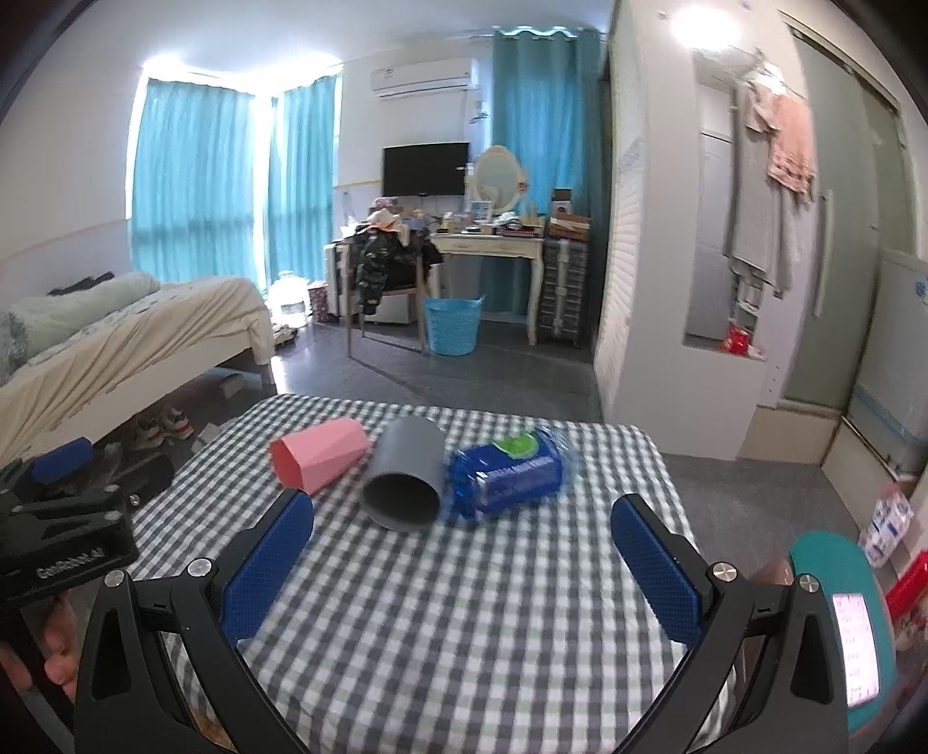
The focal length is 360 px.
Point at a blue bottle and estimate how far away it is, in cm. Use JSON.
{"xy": [494, 477], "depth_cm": 28.8}
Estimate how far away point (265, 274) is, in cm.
326.9
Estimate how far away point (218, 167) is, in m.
2.255
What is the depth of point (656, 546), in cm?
7.7
